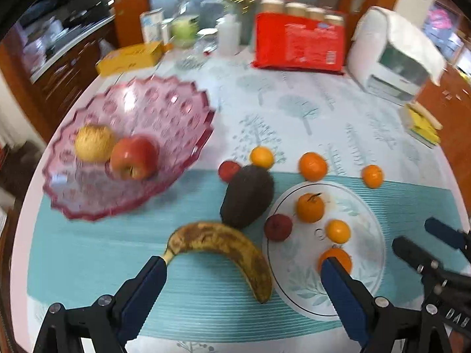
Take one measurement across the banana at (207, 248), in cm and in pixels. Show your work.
Actual size ≈ 12.0 cm
Opposite edges: (172, 234), (271, 275)
Size in the image = √((271 − 172)² + (275 − 234)²) = 107 px
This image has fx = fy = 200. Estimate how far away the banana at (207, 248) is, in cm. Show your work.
Depth = focal length × actual size ÷ size in the image = 200 × 12.0 ÷ 107 = 22.4 cm
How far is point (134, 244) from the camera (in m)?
0.234
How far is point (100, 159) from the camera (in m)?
0.248
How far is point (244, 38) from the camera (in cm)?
49.9
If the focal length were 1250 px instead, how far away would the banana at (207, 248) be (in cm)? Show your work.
Depth = focal length × actual size ÷ size in the image = 1250 × 12.0 ÷ 107 = 140.2 cm
